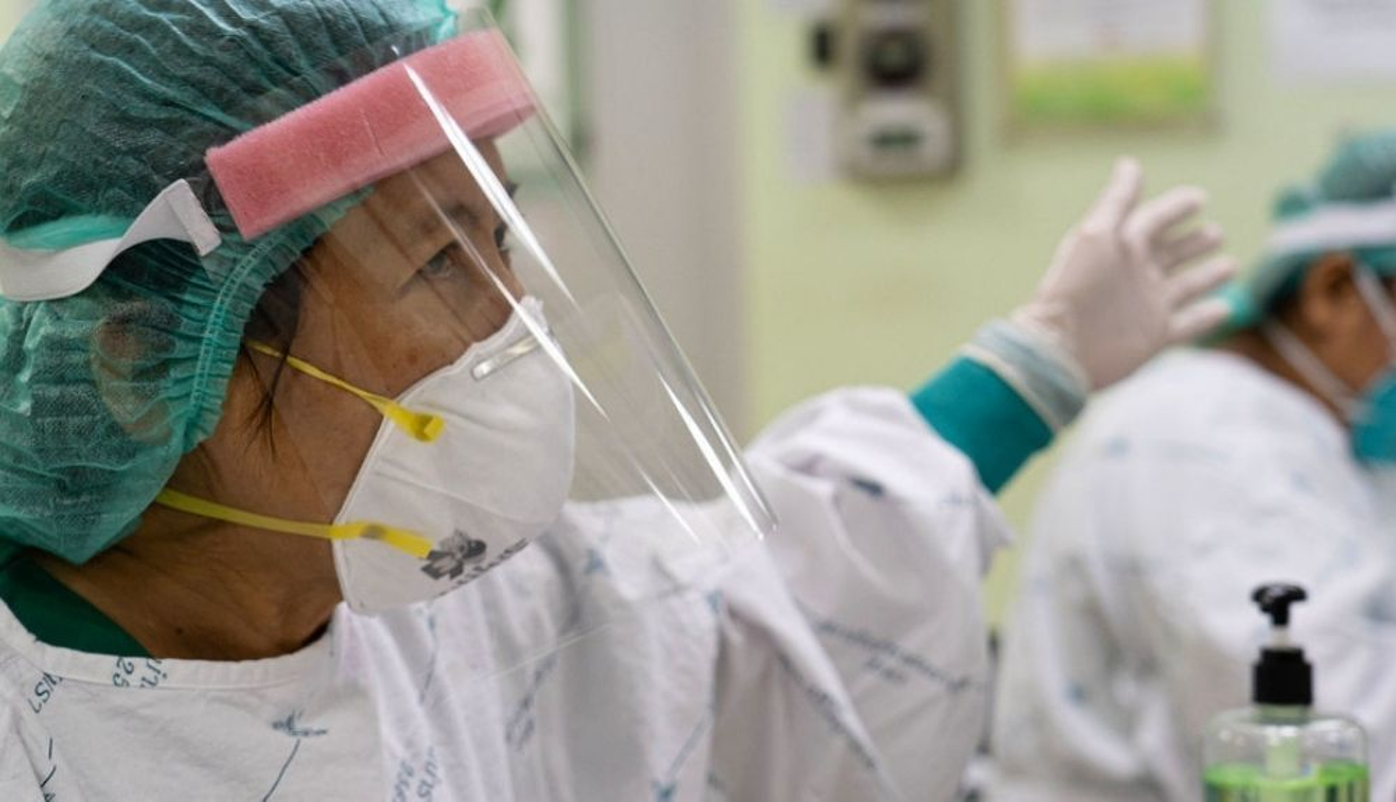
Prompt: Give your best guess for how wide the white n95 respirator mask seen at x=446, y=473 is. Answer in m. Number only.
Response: 0.13

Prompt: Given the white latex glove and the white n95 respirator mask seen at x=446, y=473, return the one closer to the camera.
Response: white n95 respirator mask

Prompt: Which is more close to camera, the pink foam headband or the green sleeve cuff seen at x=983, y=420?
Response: pink foam headband

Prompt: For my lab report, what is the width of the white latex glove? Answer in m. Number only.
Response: 0.10

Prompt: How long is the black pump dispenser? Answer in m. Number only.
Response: 0.06

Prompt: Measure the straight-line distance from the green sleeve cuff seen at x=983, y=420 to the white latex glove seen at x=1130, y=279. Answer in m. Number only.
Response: 0.13

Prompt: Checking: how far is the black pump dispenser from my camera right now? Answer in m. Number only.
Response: 1.41

